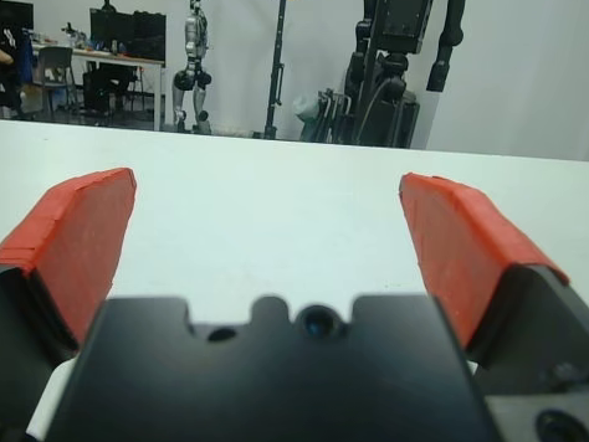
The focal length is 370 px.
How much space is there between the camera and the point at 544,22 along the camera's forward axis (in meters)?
2.19

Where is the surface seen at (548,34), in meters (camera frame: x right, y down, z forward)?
(1.467, -1.082, 2.218)

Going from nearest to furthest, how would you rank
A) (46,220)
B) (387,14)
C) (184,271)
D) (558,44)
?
(46,220) → (184,271) → (387,14) → (558,44)

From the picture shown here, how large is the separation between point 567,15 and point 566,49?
183 mm

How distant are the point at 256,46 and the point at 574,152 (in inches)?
84.90

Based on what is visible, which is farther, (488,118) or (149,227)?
(488,118)

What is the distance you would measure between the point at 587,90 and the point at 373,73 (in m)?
1.68

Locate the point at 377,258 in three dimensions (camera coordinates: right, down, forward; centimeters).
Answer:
(6.9, 3.2, 32.1)

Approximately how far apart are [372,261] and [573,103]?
2765 mm

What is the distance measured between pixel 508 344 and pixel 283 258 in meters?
0.23

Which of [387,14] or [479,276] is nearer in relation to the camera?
[479,276]

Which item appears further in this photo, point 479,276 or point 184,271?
point 184,271

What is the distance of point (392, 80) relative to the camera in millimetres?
1581

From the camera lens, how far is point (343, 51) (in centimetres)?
239.8

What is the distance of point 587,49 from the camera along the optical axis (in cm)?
227.2

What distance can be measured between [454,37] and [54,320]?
1.85m

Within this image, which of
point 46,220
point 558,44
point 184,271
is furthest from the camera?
point 558,44

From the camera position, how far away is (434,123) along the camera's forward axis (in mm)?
2355

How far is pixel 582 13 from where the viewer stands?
2190 mm

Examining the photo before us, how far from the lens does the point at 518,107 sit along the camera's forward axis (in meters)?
2.37

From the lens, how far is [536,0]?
214.0cm

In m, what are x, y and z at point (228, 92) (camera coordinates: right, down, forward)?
(-0.431, -0.834, 2.388)

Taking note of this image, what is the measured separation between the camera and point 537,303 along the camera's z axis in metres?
0.07
